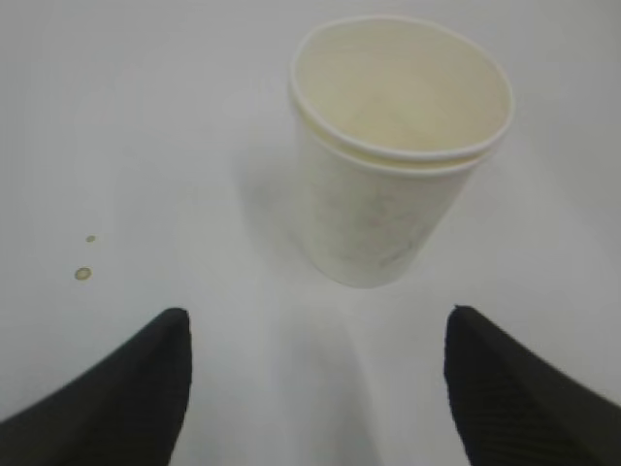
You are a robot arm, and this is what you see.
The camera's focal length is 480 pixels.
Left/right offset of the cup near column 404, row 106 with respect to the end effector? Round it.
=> right 0.04 m
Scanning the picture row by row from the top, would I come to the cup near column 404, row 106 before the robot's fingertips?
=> yes
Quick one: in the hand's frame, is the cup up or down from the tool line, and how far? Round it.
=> up 0.04 m
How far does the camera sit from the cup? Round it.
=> 0.20 m
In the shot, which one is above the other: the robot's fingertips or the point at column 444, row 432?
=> the robot's fingertips
